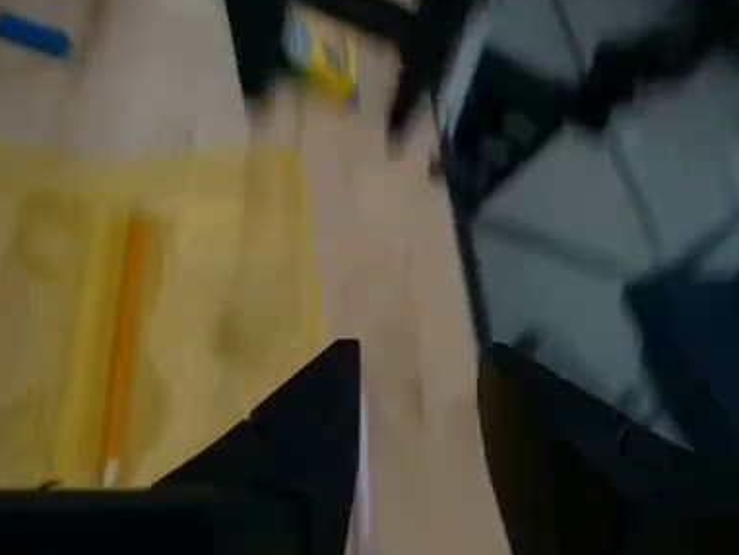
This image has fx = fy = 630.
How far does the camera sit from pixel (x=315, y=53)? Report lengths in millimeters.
576 mm
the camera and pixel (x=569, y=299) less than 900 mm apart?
no
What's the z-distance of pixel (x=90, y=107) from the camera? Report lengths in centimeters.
43.9 cm
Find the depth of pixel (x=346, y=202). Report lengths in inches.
20.5 in
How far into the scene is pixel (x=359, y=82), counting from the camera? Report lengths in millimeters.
628 mm
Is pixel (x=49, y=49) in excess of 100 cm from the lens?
no
